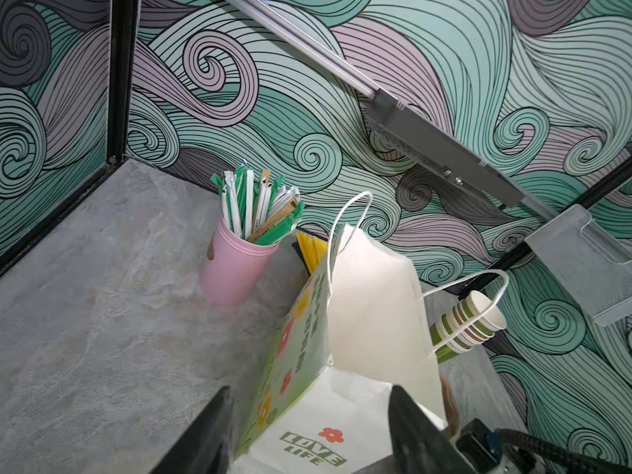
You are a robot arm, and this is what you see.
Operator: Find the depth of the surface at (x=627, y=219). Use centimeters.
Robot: about 72.5 centimeters
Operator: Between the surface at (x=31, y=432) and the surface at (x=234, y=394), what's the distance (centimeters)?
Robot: about 22.1 centimeters
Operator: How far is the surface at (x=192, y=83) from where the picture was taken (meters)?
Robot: about 0.582 meters
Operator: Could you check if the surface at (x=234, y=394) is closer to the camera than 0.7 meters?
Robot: yes
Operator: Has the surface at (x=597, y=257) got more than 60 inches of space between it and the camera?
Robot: no
